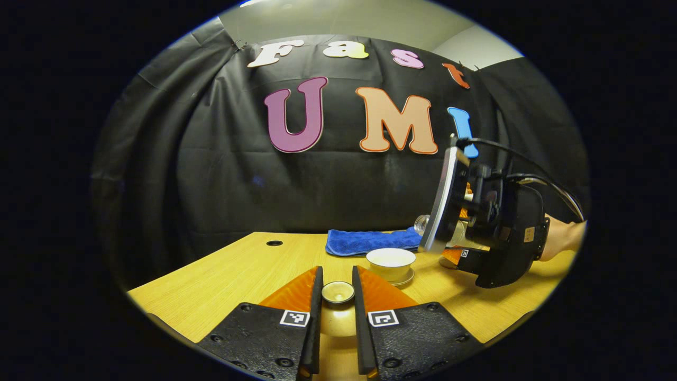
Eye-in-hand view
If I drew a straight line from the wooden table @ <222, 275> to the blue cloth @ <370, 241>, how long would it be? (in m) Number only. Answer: 0.364
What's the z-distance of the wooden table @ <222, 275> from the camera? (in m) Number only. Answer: 0.240
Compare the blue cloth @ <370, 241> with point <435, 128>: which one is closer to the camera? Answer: blue cloth @ <370, 241>
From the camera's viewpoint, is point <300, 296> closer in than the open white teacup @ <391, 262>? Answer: yes
